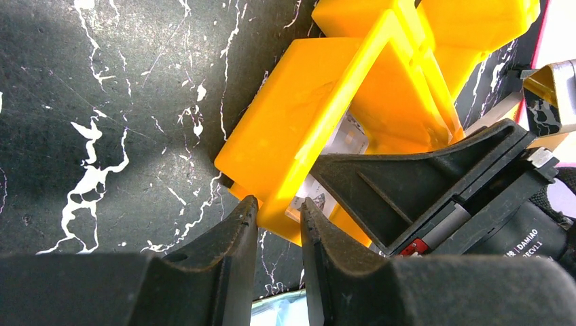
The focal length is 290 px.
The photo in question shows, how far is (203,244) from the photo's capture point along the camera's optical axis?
0.084m

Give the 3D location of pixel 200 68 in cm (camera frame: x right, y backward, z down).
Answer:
(-4.7, -17.0, -5.7)

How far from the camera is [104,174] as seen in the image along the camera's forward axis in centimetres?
15.7

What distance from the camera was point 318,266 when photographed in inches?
2.88

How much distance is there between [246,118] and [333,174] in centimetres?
6.9

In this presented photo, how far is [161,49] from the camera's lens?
154 millimetres

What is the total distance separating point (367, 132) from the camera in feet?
0.822

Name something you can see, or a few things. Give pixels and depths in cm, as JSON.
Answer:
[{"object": "desk", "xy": [102, 102], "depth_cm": 14.6}]

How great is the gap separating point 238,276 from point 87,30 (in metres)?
0.133

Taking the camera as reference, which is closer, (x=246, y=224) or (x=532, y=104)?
(x=246, y=224)

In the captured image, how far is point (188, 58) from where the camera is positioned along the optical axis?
16.4 centimetres

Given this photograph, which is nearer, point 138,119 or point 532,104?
point 138,119

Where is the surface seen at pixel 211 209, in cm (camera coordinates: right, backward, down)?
(-4.9, -20.4, 3.0)

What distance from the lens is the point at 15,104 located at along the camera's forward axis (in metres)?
0.127

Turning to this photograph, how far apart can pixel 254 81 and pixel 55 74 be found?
0.346 ft

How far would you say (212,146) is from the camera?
18.9 centimetres

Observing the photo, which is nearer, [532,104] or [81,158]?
[81,158]

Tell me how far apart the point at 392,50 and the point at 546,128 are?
12.6 centimetres
